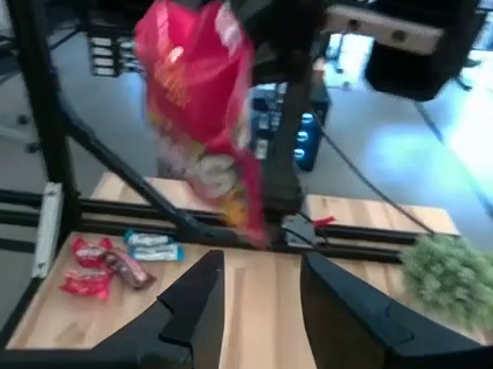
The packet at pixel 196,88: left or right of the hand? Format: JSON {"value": "left"}
